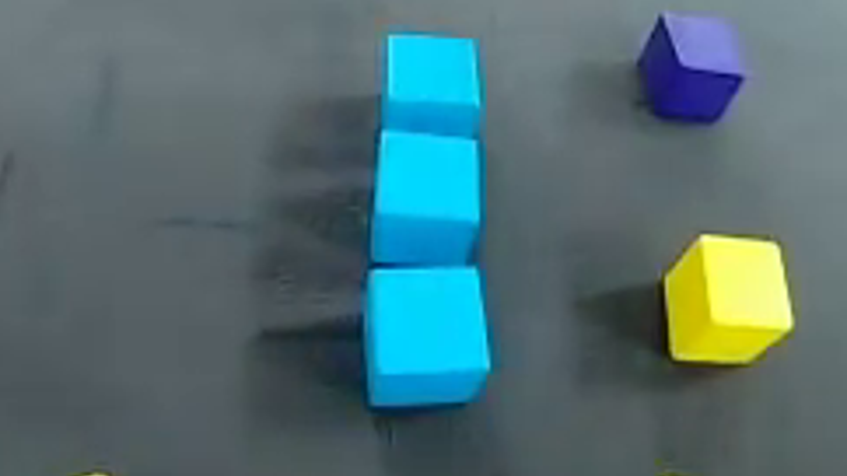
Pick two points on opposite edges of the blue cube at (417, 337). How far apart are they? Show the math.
Real size ~ 3.2 cm
Edge pixels: (364, 340), (483, 335)
Size in pixels = sqrt((483 - 364)**2 + (340 - 335)**2) = 119 px
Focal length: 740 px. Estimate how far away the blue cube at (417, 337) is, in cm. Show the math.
Distance from the camera = focal length * real size / size in pixels = 740 * 3.2 / 119 = 19.9 cm
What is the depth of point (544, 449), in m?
0.207
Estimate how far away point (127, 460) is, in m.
0.194
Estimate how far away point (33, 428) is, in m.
0.196
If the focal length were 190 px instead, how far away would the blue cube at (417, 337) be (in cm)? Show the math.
Distance from the camera = focal length * real size / size in pixels = 190 * 3.2 / 119 = 5.1 cm
